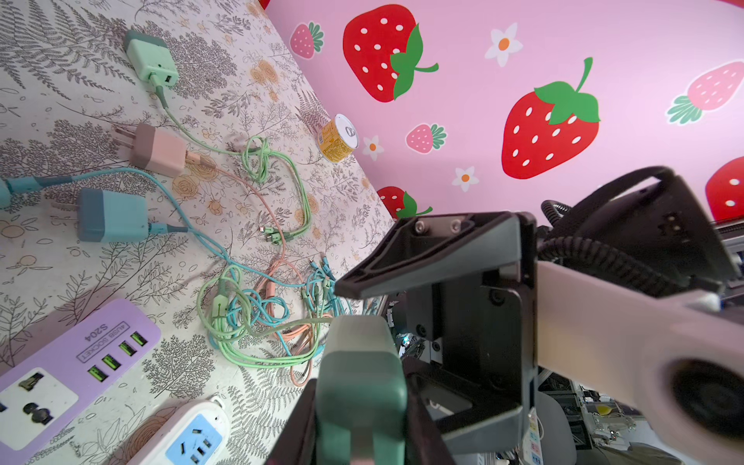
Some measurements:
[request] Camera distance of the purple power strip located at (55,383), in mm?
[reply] About 181 mm.
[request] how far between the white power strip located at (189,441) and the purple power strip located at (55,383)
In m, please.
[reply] About 0.106 m.
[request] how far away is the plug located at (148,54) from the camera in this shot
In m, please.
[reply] About 0.313 m.
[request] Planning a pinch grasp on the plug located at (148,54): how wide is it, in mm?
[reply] About 47 mm.
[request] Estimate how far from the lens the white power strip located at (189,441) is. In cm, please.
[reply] About 22.8 cm.
